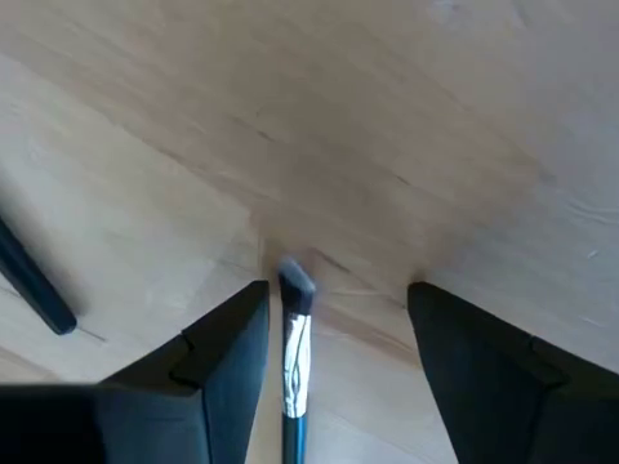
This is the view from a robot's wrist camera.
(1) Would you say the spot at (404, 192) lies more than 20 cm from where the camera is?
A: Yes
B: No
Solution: B
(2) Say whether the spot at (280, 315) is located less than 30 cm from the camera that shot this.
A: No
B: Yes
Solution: B
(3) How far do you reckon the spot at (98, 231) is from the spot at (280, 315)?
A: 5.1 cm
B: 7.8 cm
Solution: A
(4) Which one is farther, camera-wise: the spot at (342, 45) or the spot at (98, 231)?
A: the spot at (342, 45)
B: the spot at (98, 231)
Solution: B
